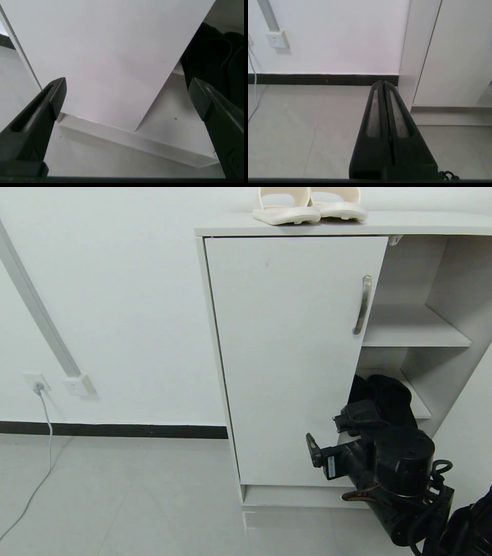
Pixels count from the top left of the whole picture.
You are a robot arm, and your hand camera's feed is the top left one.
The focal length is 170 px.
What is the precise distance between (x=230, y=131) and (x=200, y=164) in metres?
0.514

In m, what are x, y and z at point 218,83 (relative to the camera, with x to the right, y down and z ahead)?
(0.164, -0.014, 0.285)

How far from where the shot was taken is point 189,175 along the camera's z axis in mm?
519

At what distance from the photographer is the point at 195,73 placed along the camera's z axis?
29.0 cm

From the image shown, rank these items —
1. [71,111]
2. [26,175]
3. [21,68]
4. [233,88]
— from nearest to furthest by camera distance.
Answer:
[26,175]
[233,88]
[71,111]
[21,68]

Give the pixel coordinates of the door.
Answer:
(108,51)

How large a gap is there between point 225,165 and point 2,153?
0.102 metres

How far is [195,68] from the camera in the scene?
11.45 inches

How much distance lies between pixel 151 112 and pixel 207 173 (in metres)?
0.271

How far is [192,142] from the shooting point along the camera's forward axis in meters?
0.453

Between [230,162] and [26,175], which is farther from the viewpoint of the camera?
[230,162]

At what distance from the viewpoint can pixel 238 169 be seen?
0.249ft

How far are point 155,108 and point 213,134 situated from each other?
0.396m

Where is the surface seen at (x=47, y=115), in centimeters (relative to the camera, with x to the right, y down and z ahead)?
(-4.1, 1.3, 9.1)

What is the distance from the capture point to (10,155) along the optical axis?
0.201 feet

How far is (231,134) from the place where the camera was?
81 mm

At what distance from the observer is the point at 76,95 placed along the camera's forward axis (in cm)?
37.4

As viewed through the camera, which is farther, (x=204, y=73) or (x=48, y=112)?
(x=204, y=73)
